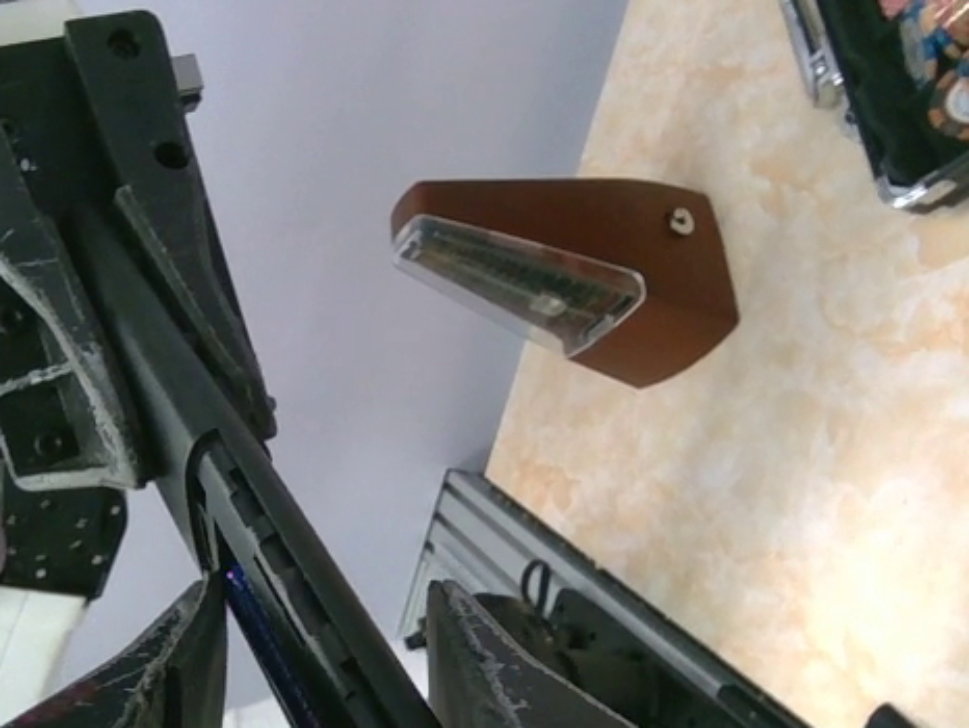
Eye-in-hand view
Question for the scene: gripper goes 43 cm ahead in its facing direction — is the case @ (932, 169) still beyond it?
no
How far across, left or right, is the case from the jaws (cm)? Reply in plain English.
Centering the tool tip on the case calls for a sideways translation of 26.4 cm right.
